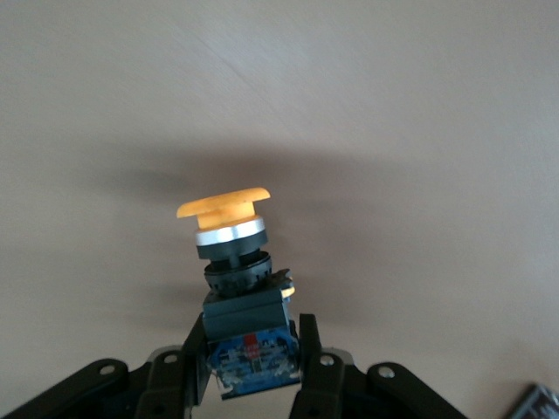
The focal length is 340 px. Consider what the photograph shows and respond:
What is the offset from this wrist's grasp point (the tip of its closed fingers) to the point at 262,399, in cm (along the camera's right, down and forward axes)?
(-0.2, 7.0, 6.6)

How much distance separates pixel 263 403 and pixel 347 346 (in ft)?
0.233

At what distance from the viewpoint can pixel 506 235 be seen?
8.19 inches

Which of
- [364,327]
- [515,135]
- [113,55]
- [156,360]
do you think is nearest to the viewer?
[156,360]

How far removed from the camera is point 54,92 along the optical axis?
0.172 meters

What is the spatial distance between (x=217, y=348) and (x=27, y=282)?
14.5 cm

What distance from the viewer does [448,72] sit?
0.180 m

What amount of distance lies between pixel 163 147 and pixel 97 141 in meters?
0.035

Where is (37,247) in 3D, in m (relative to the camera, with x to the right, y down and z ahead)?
(-0.141, 0.021, 0.193)

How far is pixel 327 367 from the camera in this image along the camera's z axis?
11.2 centimetres

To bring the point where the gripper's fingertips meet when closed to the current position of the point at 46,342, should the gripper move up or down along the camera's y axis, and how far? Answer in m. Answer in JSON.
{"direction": "down", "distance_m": 0.023}

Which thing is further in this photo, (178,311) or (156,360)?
(178,311)

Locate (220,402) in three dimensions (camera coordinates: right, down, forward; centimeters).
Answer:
(-4.2, 13.1, 22.9)

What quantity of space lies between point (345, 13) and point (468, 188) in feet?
0.394

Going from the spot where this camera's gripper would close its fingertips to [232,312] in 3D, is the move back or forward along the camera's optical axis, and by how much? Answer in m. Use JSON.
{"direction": "back", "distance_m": 0.037}

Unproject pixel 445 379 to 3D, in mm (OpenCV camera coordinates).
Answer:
(115, 118, 235)

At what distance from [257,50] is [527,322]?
0.244 m

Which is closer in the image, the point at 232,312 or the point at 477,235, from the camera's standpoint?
the point at 232,312

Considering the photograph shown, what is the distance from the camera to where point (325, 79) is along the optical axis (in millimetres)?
178

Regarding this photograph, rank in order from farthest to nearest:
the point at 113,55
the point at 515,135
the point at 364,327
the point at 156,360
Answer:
the point at 364,327, the point at 515,135, the point at 113,55, the point at 156,360

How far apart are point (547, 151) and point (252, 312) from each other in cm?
19.3

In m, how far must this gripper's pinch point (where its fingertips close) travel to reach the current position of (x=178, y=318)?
0.071

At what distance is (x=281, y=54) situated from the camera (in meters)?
0.174

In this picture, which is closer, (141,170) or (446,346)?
(141,170)

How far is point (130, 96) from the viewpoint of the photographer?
0.573ft

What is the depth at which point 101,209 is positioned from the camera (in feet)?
0.621

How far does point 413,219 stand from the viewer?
202 millimetres
